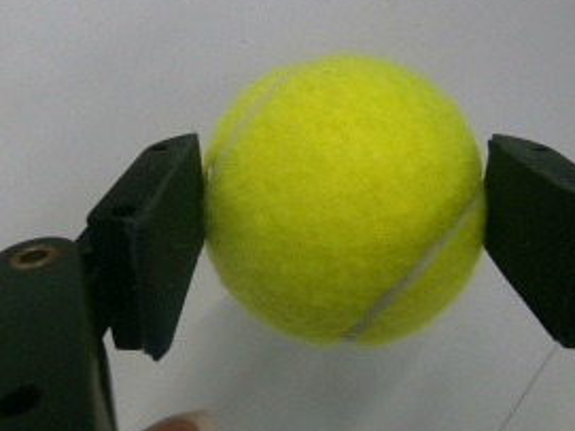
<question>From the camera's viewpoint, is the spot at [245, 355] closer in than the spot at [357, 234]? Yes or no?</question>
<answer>no</answer>
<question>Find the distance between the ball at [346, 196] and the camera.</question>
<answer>79 mm</answer>
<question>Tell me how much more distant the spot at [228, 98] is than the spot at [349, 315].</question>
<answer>122 mm</answer>
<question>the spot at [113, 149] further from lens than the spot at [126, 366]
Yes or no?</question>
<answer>yes</answer>
